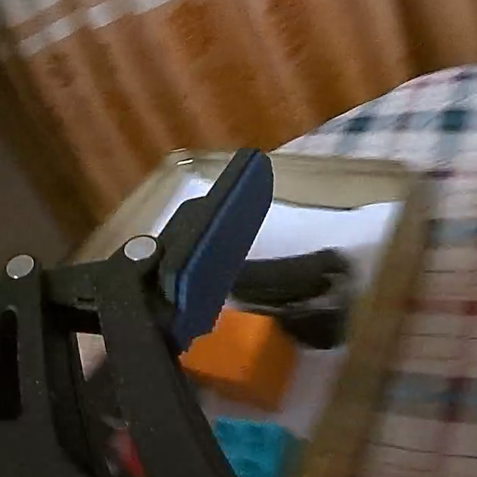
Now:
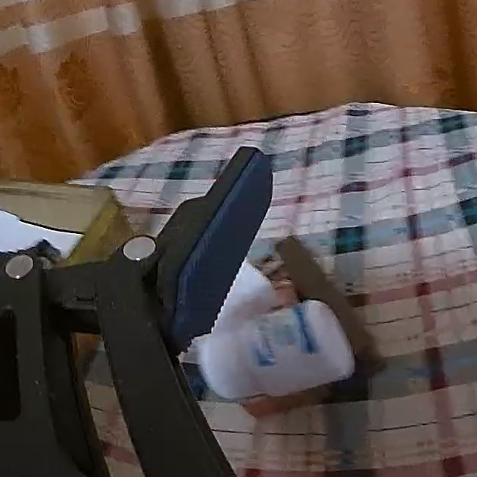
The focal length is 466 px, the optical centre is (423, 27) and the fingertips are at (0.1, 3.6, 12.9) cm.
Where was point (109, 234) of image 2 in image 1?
[411, 212]
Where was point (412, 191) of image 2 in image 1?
out of view
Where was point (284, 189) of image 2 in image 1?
out of view
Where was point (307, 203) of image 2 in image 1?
out of view
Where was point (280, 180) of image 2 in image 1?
out of view
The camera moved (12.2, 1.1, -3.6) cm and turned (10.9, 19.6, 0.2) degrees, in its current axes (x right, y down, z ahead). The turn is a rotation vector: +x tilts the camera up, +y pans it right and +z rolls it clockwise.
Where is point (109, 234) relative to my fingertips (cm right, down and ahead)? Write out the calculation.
Match in image 1: (411, 212)
Lens distortion: too large to triangulate
Estimated depth ≈ 22.7 cm
Right of the camera ≈ -20.2 cm
Down from the camera ≈ 13.3 cm
From the fingertips = (right, down, depth) − fingertips = (-20.2, 13.3, 22.7) − (0.1, 3.6, 12.9) = (-20.3, 9.7, 9.8) cm
Between the fingers? no
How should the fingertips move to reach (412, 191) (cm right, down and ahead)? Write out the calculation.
Match in image 1: out of view, so can't triangulate
Estimated depth ≈ 30.5 cm
Right of the camera ≈ -0.8 cm
Down from the camera ≈ 11.2 cm
From the fingertips = (right, down, depth) − fingertips = (-0.8, 11.2, 30.5) − (0.1, 3.6, 12.9) = (-0.9, 7.6, 17.6) cm
Between the fingers? no
